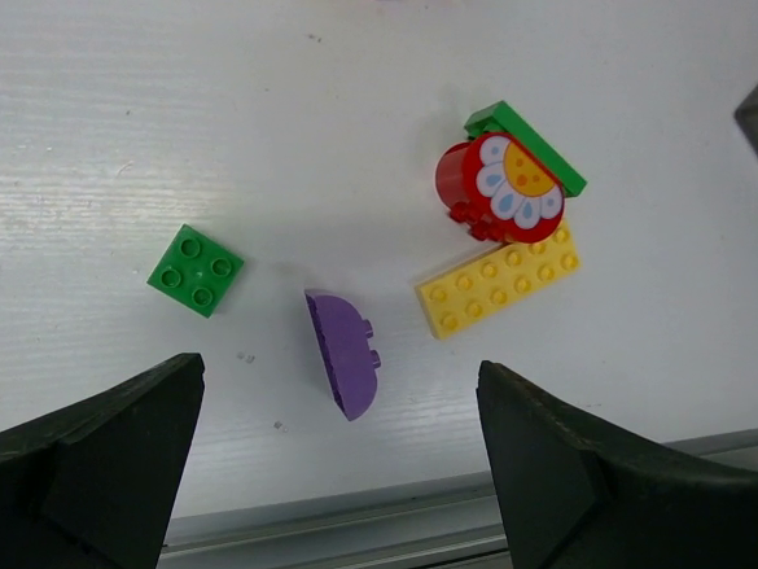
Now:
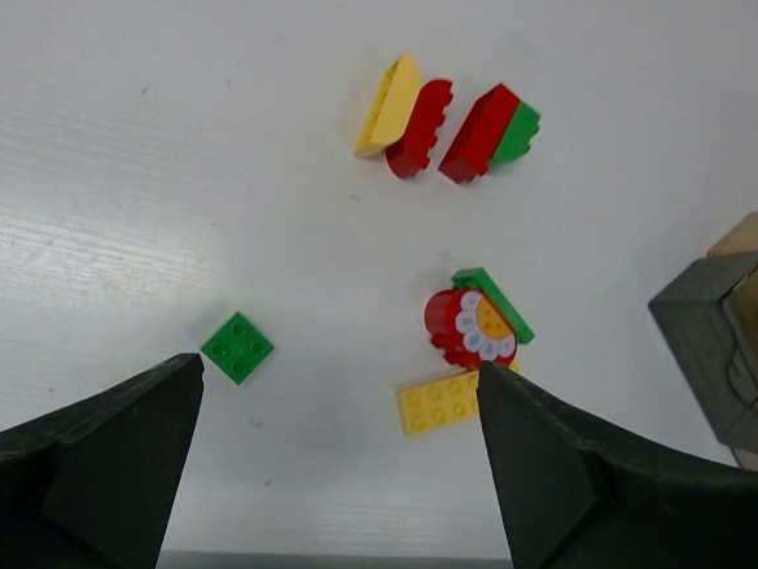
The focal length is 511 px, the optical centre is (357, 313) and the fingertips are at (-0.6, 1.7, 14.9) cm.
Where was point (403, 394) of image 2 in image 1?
[425, 289]
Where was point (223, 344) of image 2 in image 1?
[174, 269]
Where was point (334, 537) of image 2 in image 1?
[368, 470]
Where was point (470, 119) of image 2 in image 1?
out of view
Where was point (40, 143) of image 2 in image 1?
out of view
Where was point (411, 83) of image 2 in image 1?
out of view
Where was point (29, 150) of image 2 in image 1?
out of view
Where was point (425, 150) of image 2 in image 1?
out of view
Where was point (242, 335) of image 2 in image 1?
[195, 253]
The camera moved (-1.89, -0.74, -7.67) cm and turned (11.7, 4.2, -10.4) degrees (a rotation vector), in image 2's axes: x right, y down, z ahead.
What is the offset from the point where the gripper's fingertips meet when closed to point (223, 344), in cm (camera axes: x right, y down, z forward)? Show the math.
In image 1: (174, 269)
Lens distortion: small
Corrected for the turn = (174, 269) rotated by (-11.7, -4.2, 10.4) degrees = (133, 337)
Disparity in x = 133 - 223 = -90 px
Pixels from centre = 133 - 357 = -224 px
Depth = (focal length * move right - pixels from centre * move ahead) / disparity = (511 * (-1.89) - (-224) * (-7.67)) / (-90) = (-965.79 - 1718.08) / (-90) = -2683.87 / (-90) = 29.8 cm
Right of the camera = (x - centre x) * depth / focal length = (223 - 357) * 29.8 / 511 = -7.8 cm
Down from the camera = (y - centre y) * depth / focal length = (344 - 313) * 29.8 / 511 = 1.8 cm
From the fingertips = (right, down, depth) - fingertips = (-7.8, 1.8, 29.8) - (-0.6, 1.7, 14.9) = (-7.2, 0.1, 14.9) cm
Between the fingers? no
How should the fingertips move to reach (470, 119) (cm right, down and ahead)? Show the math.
In image 1: out of view, so can't triangulate
Depth by eye: about 35.1 cm
Right of the camera = (x - centre x) * depth / focal length = (470 - 357) * 35.1 / 511 = 7.8 cm
Down from the camera = (y - centre y) * depth / focal length = (119 - 313) * 35.1 / 511 = -13.3 cm
From the fingertips = (right, down, depth) - fingertips = (7.8, -13.3, 35.1) - (-0.6, 1.7, 14.9) = (8.4, -15.0, 20.2) cm
Between the fingers? no
